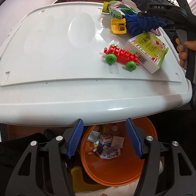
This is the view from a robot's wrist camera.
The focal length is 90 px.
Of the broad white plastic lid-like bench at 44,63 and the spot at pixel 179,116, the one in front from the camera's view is the broad white plastic lid-like bench at 44,63.
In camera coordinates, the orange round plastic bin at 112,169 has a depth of 279 millimeters.
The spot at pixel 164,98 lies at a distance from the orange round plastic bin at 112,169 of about 314 millimeters.
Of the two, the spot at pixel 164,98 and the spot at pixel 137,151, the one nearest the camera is the spot at pixel 137,151.
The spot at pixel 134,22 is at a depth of 167 millimeters.
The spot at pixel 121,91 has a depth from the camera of 155 millimeters.
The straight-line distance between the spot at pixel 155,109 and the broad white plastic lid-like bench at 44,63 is 229 millimeters.
